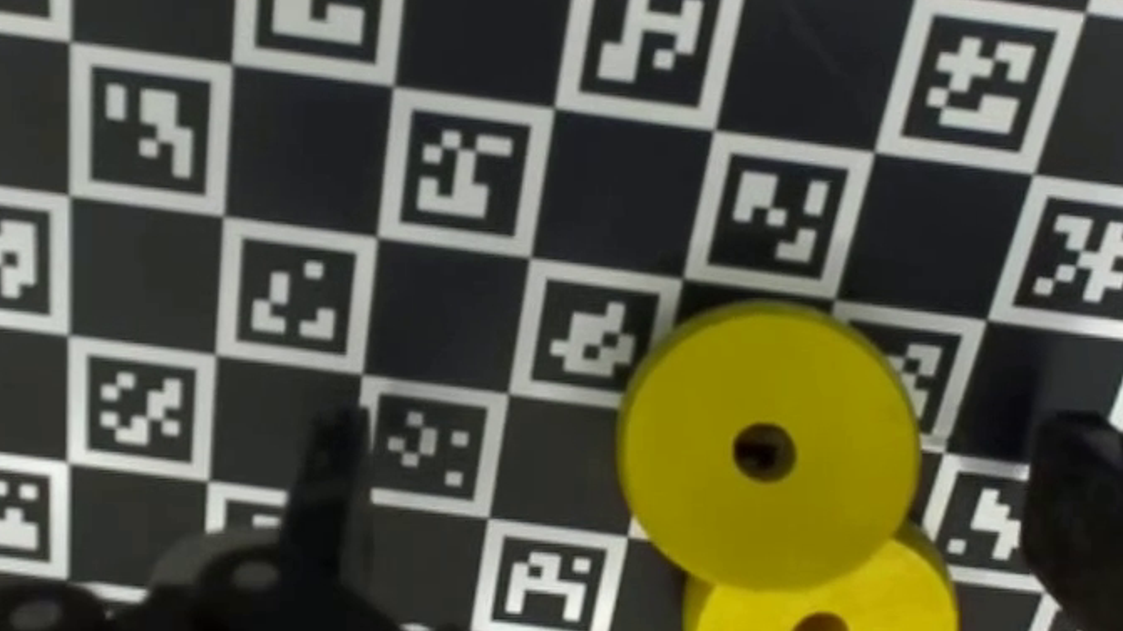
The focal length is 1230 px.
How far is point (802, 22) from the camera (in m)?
0.146
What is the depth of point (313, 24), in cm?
14.9
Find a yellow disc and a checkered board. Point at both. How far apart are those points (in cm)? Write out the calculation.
Yellow disc: at (769, 437), depth: about 15.7 cm
Checkered board: at (322, 35), depth: about 14.9 cm
Difference across the image: about 7.5 cm
Depth difference = 15.7 - 14.9 = 0.8 cm
Distance = sqrt(difference across the image^2 + depth difference^2) = sqrt(7.5^2 + 0.8^2) = 7.5 cm
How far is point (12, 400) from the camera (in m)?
0.170
